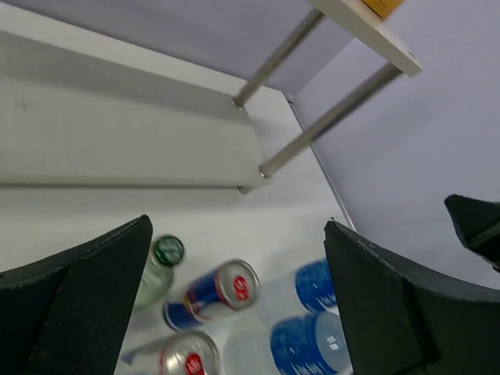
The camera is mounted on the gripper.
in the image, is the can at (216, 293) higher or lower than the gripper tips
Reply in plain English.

In the image, the can at (216, 293) appears lower than the gripper tips.

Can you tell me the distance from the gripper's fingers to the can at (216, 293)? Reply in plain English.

It measures 7.0 inches.

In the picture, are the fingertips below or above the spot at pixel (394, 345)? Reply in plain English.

In the picture, the fingertips are above the spot at pixel (394, 345).

